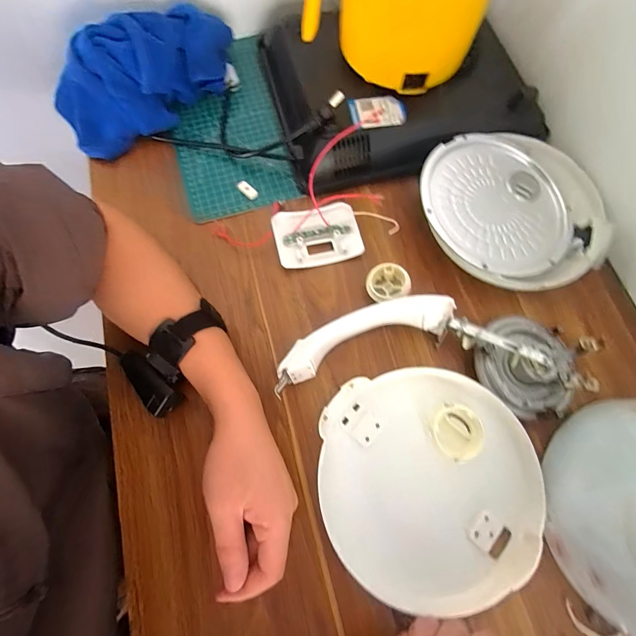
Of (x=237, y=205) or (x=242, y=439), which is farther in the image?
(x=237, y=205)

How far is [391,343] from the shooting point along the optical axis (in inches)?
14.87

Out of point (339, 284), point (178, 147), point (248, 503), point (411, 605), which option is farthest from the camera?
point (178, 147)

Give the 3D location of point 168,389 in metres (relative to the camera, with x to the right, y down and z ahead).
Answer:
(-0.139, 0.067, 0.317)

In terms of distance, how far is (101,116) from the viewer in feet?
1.427

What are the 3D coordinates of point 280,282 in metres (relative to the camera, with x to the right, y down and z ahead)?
(-0.044, -0.041, 0.401)

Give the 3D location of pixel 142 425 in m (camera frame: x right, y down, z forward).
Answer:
(-0.181, 0.111, 0.352)

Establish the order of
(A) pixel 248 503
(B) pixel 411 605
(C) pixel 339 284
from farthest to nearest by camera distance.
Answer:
(C) pixel 339 284
(B) pixel 411 605
(A) pixel 248 503

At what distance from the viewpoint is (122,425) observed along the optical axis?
0.351 m

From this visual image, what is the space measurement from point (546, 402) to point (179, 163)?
520mm

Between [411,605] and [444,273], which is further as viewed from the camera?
[444,273]

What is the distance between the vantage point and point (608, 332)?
39.0cm

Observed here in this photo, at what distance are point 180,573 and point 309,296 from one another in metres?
0.298

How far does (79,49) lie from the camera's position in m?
0.393

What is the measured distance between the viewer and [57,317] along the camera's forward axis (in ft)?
0.948

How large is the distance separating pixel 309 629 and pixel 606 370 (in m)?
0.397

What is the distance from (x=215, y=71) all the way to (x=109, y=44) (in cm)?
12.7

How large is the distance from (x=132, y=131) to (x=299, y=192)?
23.3cm

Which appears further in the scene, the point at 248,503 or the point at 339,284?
the point at 339,284

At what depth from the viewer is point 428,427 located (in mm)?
345

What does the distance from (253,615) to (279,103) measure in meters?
0.586

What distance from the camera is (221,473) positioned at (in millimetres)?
268

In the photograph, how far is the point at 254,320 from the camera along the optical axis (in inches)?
15.19
